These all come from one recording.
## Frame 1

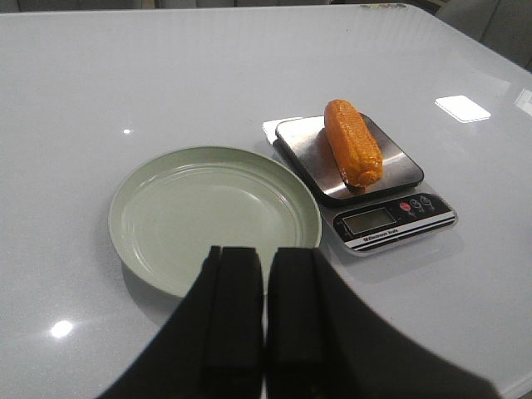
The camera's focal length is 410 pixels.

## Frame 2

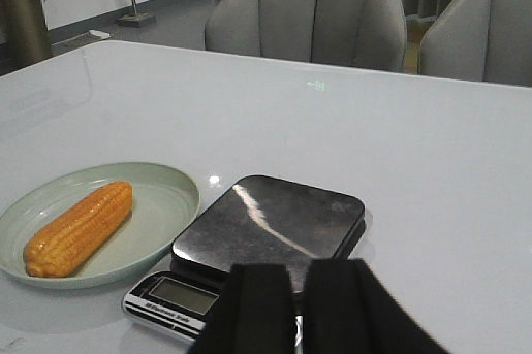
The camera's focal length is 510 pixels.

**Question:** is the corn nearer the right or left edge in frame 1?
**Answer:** right

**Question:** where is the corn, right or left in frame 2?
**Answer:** left

